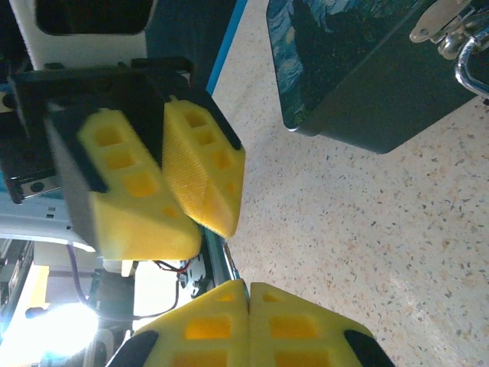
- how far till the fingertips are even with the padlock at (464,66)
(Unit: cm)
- 6 cm
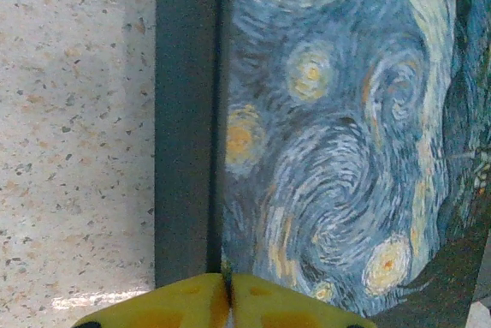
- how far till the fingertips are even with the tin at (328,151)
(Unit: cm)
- 2 cm
